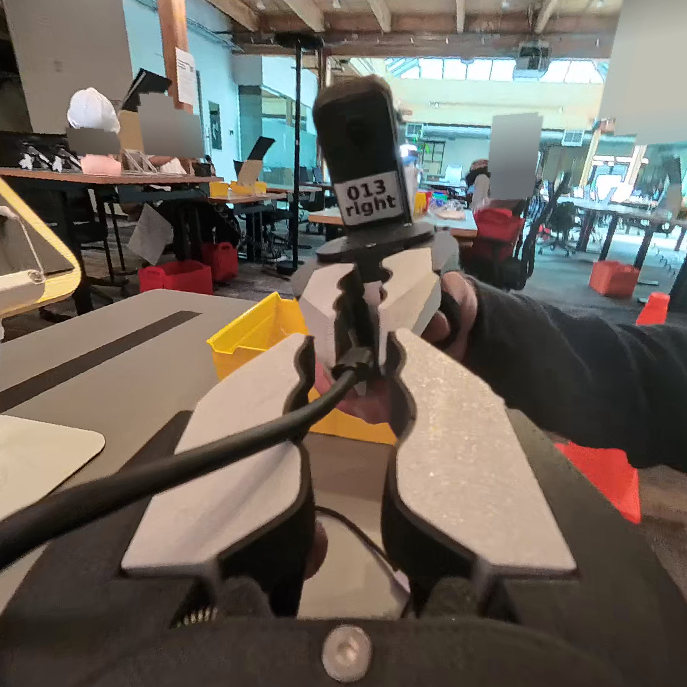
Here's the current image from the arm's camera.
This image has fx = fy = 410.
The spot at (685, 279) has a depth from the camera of 3309 mm.
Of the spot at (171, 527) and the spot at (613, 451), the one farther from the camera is the spot at (613, 451).
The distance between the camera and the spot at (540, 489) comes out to 72 mm.
